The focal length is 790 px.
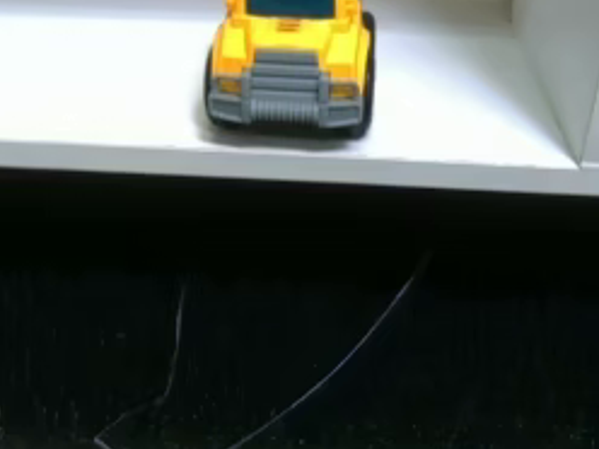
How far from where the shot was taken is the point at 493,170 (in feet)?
0.957

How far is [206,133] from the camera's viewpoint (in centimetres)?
30.5

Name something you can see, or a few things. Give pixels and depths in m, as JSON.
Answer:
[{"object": "toy truck", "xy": [295, 25], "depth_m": 0.276}]

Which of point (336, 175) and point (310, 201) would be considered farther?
point (310, 201)

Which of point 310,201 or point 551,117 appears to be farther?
point 310,201

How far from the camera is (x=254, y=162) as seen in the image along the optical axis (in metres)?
0.297

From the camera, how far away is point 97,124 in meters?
0.312

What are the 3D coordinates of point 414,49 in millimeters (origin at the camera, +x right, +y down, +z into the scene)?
(57, -86, 386)

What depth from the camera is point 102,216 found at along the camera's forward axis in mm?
425

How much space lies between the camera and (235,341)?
1.120 feet

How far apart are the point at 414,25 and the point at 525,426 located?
21.7cm

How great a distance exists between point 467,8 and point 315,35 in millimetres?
193

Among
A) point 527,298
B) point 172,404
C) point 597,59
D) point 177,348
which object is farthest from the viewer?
point 527,298

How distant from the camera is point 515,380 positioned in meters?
0.321

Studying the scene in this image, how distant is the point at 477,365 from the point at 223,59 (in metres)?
0.164

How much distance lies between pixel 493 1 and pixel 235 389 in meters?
0.272

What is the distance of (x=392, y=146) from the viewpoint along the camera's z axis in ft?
0.987

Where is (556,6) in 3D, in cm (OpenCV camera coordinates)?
(10.9, -9.3, 32.8)
